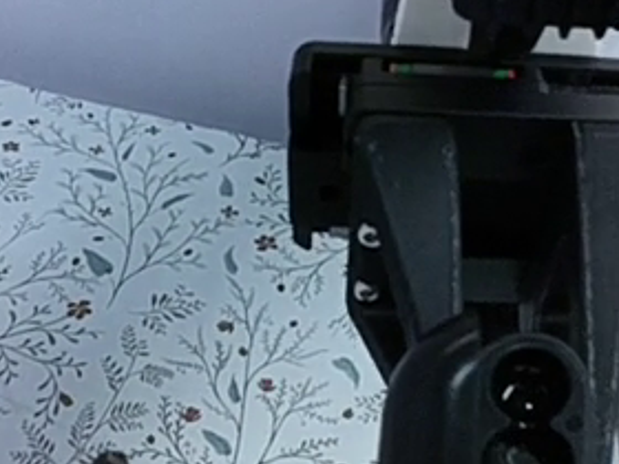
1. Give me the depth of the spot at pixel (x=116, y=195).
Approx. 24.3 inches.
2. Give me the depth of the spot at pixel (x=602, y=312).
Approx. 5.5 inches.
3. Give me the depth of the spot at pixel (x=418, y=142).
Approx. 6.2 inches.
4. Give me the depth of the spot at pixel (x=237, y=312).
Approx. 21.5 inches.
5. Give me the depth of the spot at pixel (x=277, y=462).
Approx. 17.9 inches.
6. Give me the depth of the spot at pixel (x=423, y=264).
Approx. 5.8 inches.
